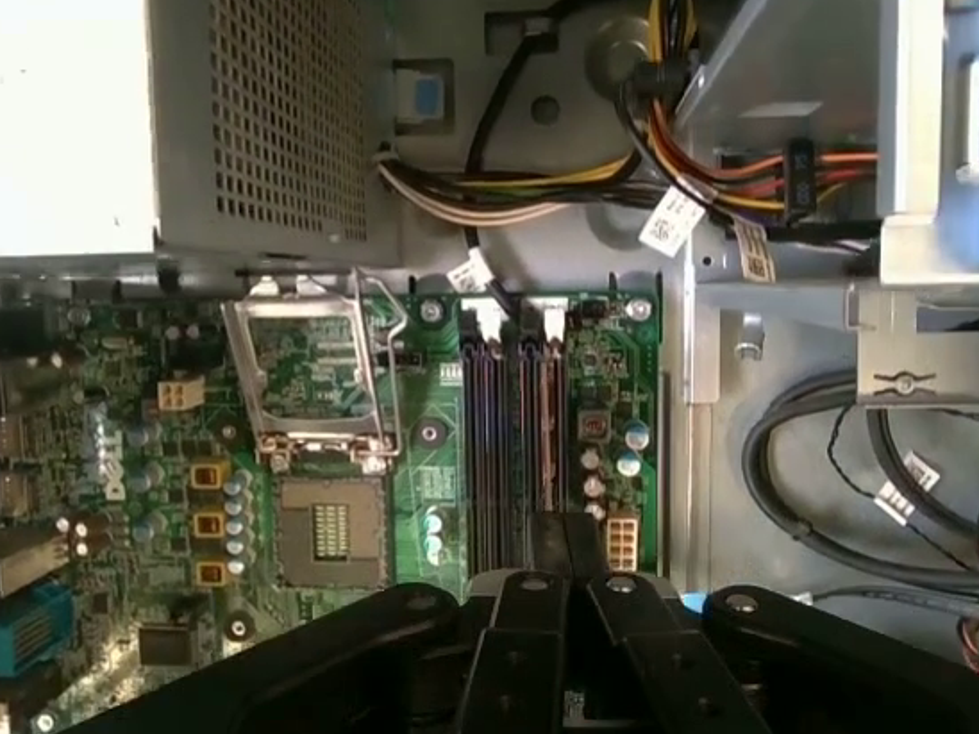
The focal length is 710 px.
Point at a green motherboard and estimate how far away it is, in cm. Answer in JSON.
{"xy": [213, 547], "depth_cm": 26.1}
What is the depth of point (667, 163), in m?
0.203
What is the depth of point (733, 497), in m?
0.260
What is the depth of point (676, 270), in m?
0.251
